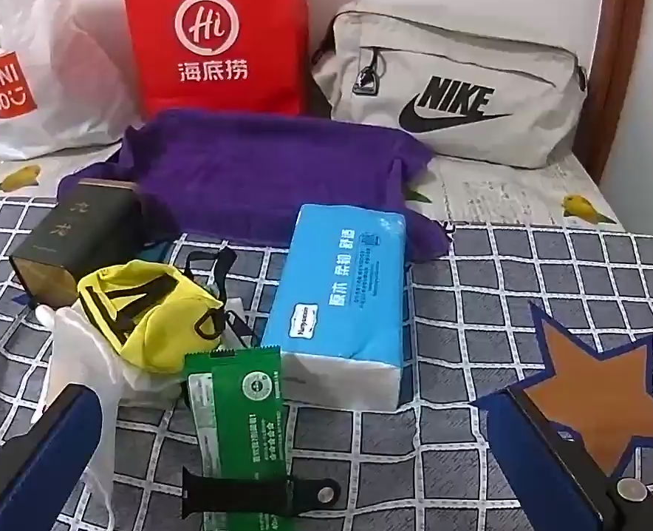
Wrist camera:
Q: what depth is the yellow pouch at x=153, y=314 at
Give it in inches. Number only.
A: 9
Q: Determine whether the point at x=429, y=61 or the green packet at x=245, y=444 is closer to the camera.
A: green packet at x=245, y=444
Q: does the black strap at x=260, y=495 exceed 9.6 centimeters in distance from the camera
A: Yes
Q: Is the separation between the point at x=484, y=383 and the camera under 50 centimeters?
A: Yes
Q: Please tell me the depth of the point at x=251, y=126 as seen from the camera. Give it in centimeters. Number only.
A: 57
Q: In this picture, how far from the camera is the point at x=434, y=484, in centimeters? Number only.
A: 24
